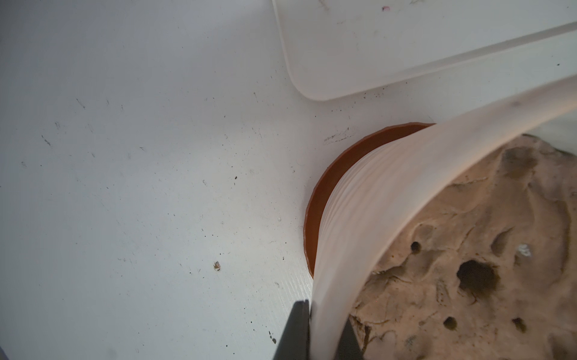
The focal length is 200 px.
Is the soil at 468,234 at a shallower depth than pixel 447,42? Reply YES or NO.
YES
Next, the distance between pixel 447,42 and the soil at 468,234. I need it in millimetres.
~176 millimetres
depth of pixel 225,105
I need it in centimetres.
About 20.4 centimetres.
